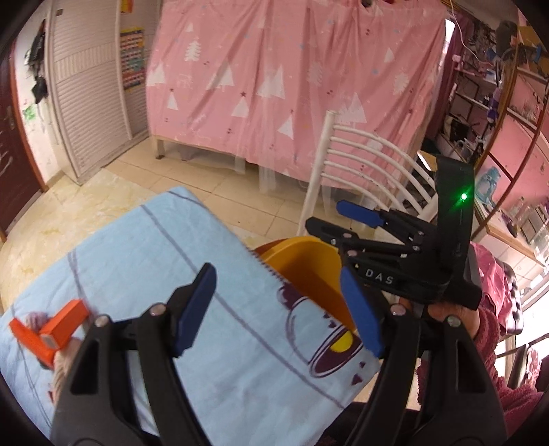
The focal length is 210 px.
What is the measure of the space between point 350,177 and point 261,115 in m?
0.667

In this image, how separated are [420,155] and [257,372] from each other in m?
2.002

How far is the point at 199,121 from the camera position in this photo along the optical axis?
4.365 ft

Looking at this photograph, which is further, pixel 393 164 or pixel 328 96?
pixel 328 96

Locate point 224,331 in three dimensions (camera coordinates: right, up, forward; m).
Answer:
(-0.057, -0.123, 0.198)

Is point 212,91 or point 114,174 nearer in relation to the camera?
point 212,91

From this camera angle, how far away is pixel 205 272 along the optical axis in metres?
0.103

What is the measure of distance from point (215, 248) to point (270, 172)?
116.0cm

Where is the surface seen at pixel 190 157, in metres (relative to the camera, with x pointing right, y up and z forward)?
(-0.770, 0.527, 1.700)

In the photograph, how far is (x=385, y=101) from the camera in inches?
38.31

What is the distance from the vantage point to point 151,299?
0.681ft

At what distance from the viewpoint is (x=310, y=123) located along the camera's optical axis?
116.0 cm

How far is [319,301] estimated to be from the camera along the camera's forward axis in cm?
53.8

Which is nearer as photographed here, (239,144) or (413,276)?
(413,276)

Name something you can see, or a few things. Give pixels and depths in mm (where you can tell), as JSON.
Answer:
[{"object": "blue-sheeted bed", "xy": [137, 260], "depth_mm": 239}, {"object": "pink curtain", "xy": [292, 85], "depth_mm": 1057}, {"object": "pink sleeve", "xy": [487, 329]}, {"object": "yellow bin", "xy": [302, 264], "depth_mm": 491}]

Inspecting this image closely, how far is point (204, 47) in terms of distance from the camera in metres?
1.017

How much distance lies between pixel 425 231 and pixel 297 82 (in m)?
1.165

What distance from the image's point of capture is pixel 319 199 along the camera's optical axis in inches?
58.74
